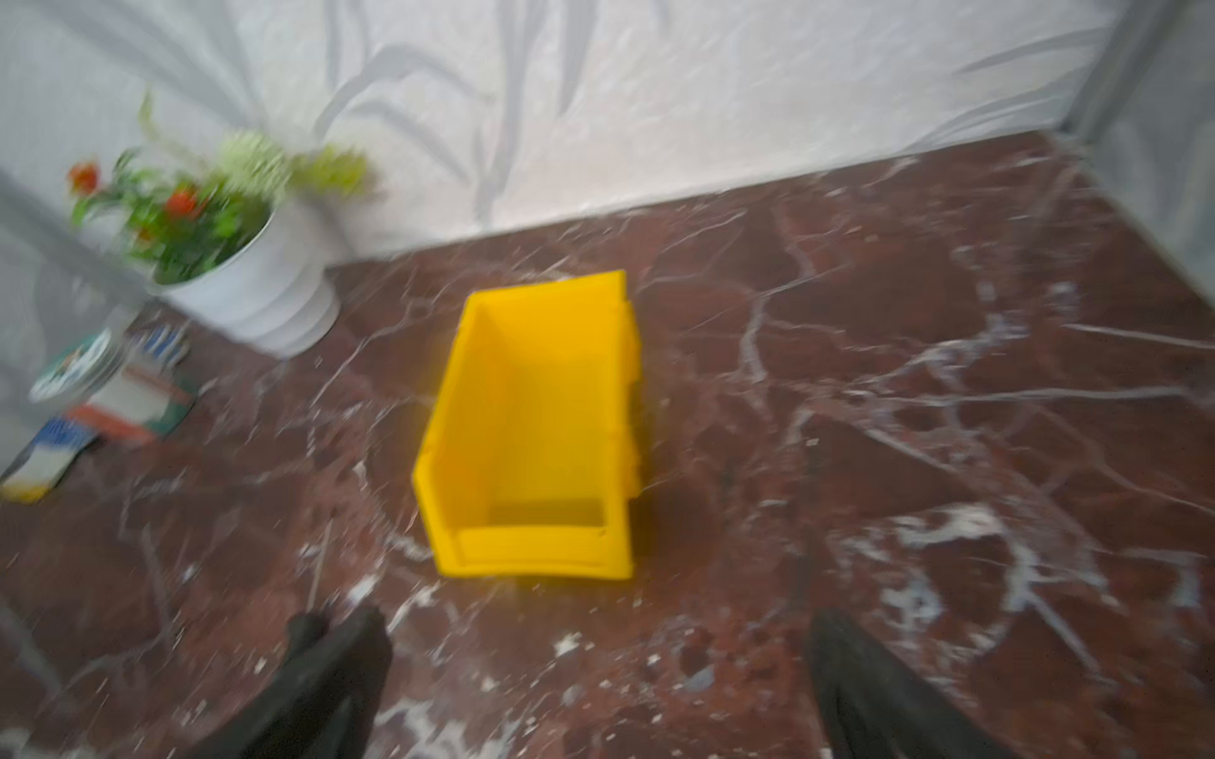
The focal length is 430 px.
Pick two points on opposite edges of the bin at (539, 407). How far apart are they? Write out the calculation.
Real span ≈ 18.6 cm
Opposite edges: (528, 577), (533, 284)
Apparent span = √((533 − 528)² + (577 − 284)²) = 293 px
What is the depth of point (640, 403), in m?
0.330
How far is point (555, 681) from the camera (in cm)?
24.2
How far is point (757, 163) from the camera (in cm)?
46.1
